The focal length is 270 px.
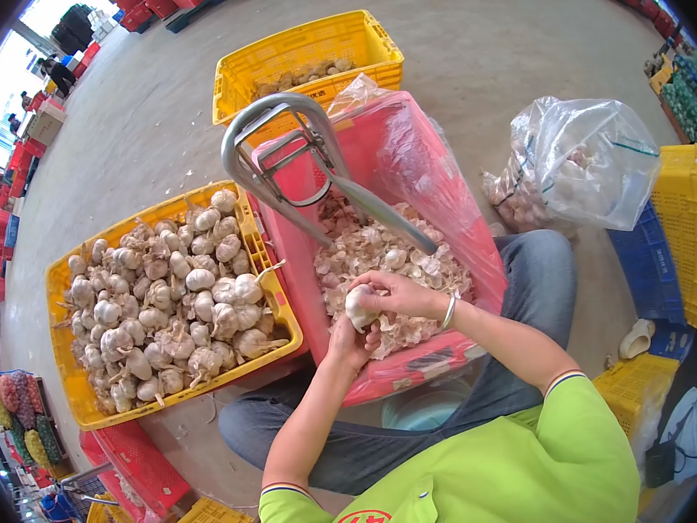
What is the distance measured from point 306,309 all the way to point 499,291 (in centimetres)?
39.9

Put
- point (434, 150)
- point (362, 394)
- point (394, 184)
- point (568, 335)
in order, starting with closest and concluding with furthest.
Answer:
point (568, 335) < point (362, 394) < point (434, 150) < point (394, 184)

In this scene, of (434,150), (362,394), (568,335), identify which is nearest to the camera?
(568,335)

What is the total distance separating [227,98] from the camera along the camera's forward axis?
71.5 centimetres

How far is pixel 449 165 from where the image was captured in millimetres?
517

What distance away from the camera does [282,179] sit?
0.624m

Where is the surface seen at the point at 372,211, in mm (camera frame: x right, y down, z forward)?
(28, -58, 308)

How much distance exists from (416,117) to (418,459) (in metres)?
0.674

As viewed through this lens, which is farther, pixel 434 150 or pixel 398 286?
pixel 434 150

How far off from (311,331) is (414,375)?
8.55 inches

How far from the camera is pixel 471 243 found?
0.503 metres

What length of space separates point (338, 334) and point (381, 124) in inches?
19.78

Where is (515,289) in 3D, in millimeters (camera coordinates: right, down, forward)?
(258, 42, 355)

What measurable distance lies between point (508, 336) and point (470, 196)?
0.304 metres

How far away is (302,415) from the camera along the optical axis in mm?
334

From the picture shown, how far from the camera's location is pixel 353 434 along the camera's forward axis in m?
0.414

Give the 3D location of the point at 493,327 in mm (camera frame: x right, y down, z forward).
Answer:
(193, 87, 314)

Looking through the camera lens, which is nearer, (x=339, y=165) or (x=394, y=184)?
(x=339, y=165)

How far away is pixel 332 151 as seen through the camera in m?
0.354

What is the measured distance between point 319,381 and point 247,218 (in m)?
0.352

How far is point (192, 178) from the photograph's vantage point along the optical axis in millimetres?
1030

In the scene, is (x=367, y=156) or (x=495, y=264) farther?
(x=367, y=156)

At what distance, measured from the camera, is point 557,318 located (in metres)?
0.292
